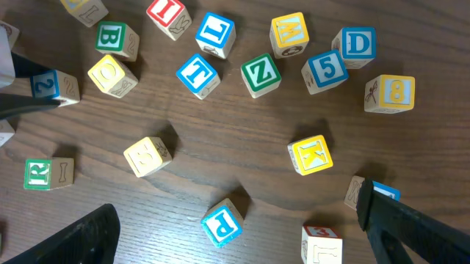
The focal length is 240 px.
Prompt: Is the cube at [222, 219] within 5 cm of the gripper's line of approach? Answer yes or no.
Response: no

Prompt: Work out where to send the fingers, relative to themselves, to reach the green block at [111, 29]. (in centimeters)
Response: left by 12.3 cm, up by 6.5 cm and forward by 18.7 cm

Prompt: Project the fingertip-to-cube at [222, 219] vector onto the approach axis: how long is it (centimeters)?
Response: approximately 9.3 cm

